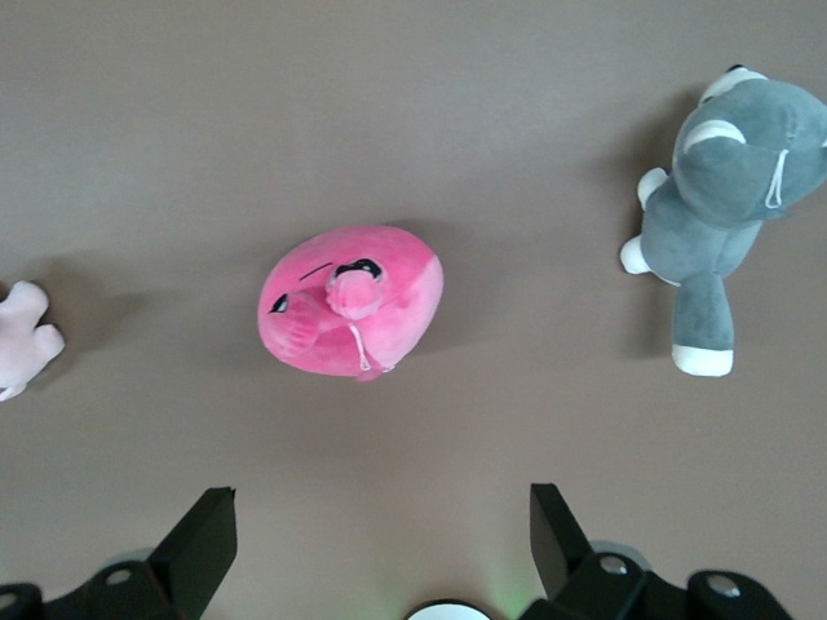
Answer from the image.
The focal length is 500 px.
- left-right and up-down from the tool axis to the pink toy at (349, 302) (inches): 1.5 left; 1.6 up
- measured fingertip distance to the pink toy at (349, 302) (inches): 9.2
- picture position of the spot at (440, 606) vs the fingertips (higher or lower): lower
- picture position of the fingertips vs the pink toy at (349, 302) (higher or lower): lower
